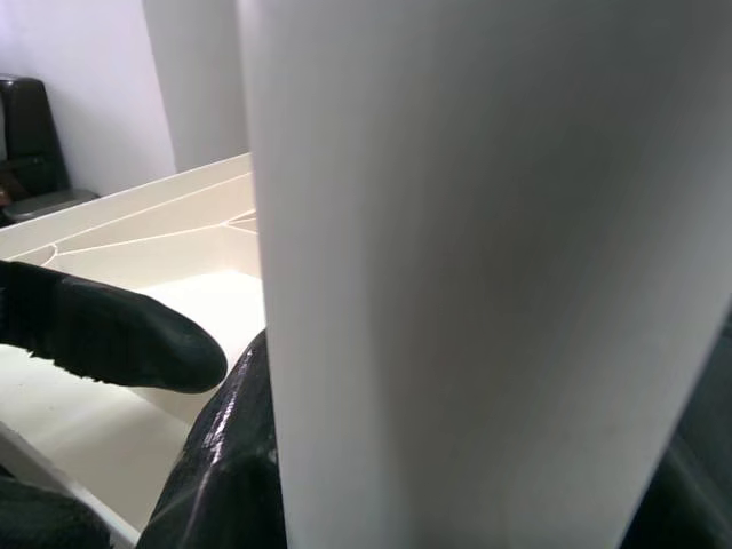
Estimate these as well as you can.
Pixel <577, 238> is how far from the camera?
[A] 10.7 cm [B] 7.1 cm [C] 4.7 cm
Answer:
[C]
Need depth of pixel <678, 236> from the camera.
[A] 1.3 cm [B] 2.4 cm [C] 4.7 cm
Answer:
[C]
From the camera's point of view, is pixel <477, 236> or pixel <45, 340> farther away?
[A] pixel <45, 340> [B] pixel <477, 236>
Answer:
[A]
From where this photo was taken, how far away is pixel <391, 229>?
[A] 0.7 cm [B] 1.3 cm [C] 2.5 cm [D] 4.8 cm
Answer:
[D]
